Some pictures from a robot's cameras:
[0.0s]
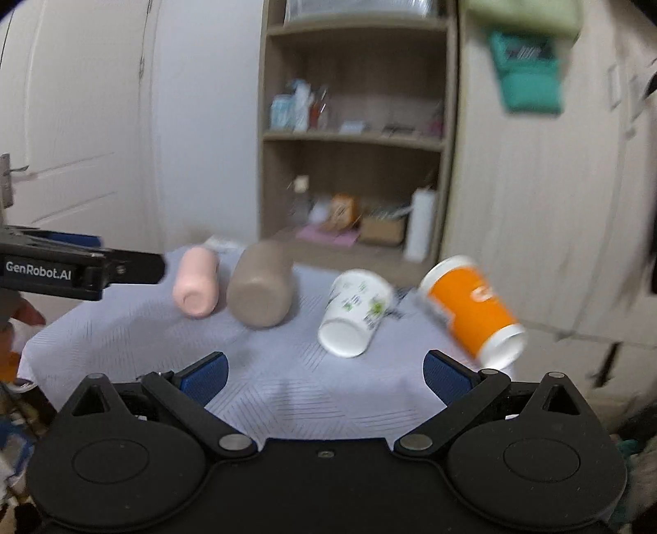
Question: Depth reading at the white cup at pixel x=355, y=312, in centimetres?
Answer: 30.6 cm

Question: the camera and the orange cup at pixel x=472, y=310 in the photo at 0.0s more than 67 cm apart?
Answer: No

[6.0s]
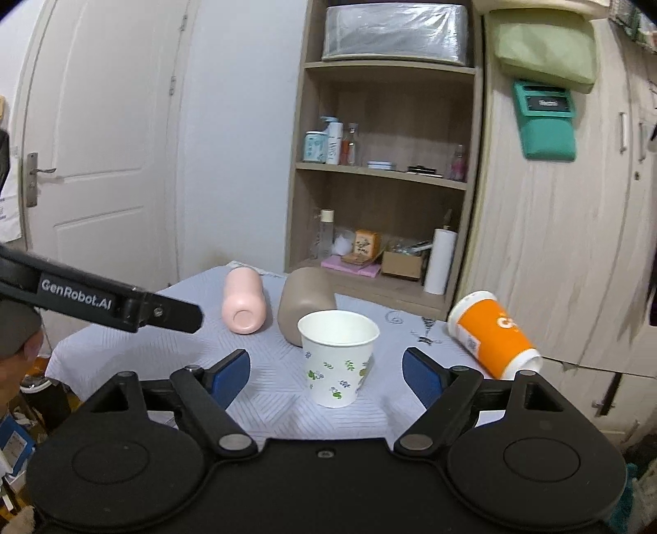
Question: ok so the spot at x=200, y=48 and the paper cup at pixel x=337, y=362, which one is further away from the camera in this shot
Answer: The spot at x=200, y=48

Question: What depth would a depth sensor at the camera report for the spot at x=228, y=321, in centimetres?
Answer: 38.3 cm

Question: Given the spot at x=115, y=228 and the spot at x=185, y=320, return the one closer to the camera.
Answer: The spot at x=185, y=320

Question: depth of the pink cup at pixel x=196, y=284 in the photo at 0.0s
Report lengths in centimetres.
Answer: 34.4 cm

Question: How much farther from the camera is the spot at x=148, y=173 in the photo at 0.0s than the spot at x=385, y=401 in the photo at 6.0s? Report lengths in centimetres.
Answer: 98.3 cm

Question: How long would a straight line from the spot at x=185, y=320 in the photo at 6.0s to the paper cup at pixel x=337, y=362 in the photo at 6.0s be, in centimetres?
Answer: 14.2 cm

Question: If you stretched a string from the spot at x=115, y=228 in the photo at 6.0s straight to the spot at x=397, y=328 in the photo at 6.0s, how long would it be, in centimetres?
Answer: 130.1 cm

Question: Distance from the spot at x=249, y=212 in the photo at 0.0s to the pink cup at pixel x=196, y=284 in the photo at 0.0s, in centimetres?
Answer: 98.2 cm

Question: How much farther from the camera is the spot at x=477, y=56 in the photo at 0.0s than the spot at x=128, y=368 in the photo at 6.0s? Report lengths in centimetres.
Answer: 13.1 cm

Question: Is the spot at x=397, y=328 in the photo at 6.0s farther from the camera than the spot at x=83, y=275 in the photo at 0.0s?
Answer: Yes

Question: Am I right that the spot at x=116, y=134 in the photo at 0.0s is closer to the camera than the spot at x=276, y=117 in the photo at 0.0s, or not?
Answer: No

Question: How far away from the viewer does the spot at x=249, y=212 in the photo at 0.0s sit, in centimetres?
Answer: 126.0 cm

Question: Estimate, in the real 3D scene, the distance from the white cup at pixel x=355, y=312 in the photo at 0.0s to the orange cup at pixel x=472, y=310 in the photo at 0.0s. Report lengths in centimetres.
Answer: 13.2 cm

